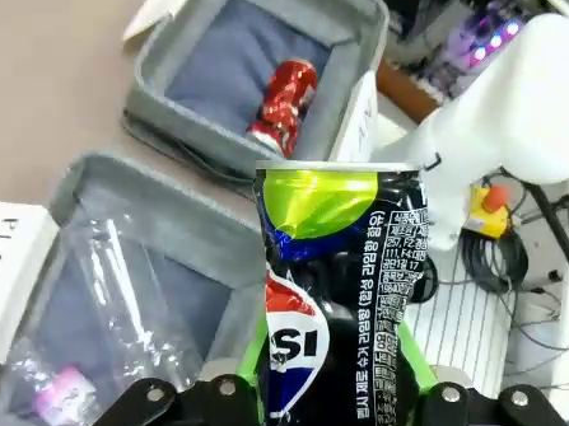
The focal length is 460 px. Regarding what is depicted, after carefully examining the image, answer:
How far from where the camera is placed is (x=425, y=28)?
59.20 inches

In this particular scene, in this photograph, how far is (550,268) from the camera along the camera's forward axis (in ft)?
2.43

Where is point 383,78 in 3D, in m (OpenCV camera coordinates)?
(0.373, -0.519, 1.676)

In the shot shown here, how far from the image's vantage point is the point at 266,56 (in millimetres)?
539

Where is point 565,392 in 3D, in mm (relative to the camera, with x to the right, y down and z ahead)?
(474, 298, 632)

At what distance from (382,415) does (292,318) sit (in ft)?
0.13

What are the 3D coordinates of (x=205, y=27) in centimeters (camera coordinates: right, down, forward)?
(-9.6, -22.4, 51.9)

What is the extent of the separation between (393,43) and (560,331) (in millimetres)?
1263

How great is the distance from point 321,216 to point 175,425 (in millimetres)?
63

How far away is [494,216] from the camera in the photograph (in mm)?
679

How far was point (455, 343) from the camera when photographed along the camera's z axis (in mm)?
603

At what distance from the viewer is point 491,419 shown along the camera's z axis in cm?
9.9

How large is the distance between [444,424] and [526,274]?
28.59 inches

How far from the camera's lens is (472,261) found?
66.8 cm

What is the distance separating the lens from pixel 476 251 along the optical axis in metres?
0.68

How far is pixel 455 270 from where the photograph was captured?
654mm

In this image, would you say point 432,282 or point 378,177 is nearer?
point 378,177

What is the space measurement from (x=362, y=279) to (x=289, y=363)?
0.03 metres

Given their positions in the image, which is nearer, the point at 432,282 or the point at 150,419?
the point at 150,419
